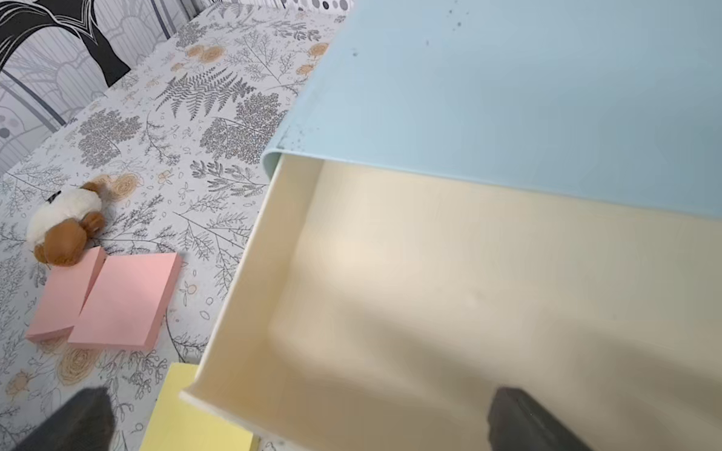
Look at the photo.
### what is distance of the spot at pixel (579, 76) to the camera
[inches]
Its depth is about 5.8 in.

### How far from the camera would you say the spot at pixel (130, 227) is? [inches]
Depth: 15.2 in.

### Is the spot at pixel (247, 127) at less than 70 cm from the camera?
yep

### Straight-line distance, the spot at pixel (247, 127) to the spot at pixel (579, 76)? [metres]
Around 0.358 m, point to point.

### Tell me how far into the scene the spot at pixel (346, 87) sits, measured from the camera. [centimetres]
It's 17.0 cm away.

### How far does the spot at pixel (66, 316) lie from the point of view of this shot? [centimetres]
Roughly 32.6 cm from the viewpoint.

